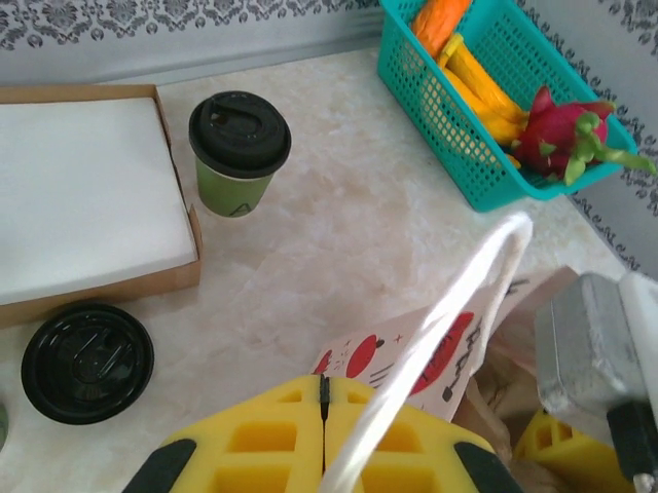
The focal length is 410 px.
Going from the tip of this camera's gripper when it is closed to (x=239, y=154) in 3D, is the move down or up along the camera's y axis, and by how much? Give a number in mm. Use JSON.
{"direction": "up", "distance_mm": 112}

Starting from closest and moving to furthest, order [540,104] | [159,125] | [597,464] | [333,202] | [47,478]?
[597,464] < [47,478] < [159,125] < [333,202] < [540,104]

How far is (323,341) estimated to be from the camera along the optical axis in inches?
16.09

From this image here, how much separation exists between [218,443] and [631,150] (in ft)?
2.211

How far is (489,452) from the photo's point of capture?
62mm

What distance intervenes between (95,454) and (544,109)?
0.640 meters

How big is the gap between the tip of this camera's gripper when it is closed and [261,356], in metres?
0.303

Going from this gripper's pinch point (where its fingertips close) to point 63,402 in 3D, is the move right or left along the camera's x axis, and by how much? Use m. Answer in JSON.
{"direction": "left", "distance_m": 0.194}

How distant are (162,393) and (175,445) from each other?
1.043 feet

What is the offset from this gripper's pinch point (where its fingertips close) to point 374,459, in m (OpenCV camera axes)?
(0.007, -0.003, -0.034)

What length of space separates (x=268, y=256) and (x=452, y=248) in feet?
0.779

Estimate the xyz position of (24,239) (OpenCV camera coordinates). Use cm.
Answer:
(-24.3, -0.8, 32.7)

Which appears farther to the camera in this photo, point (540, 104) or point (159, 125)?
point (540, 104)

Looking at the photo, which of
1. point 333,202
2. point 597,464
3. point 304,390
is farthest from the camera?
point 333,202

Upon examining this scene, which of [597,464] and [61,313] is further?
[61,313]

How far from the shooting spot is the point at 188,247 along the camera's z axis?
1.193 ft

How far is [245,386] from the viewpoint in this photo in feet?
1.206

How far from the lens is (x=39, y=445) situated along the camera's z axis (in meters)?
0.304

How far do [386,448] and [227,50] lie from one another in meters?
0.586

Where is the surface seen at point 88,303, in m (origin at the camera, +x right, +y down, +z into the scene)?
(-0.188, 0.043, 0.324)

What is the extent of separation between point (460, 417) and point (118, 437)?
27.4 cm

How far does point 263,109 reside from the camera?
0.355m

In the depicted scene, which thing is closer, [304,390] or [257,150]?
[304,390]

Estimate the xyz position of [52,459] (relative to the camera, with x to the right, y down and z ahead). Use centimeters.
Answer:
(-20.4, 15.9, 30.3)

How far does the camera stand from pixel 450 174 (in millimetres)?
563

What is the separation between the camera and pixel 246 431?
2.83 inches

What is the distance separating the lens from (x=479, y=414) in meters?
0.183
